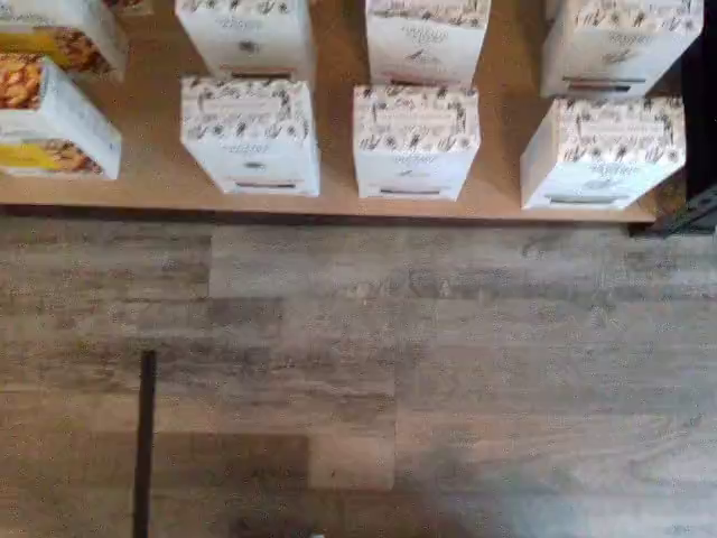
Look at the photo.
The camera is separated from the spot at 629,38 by 0.690 m.
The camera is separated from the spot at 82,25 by 0.760 m.
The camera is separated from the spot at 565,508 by 0.833 m.
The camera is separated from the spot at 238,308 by 0.879 m.
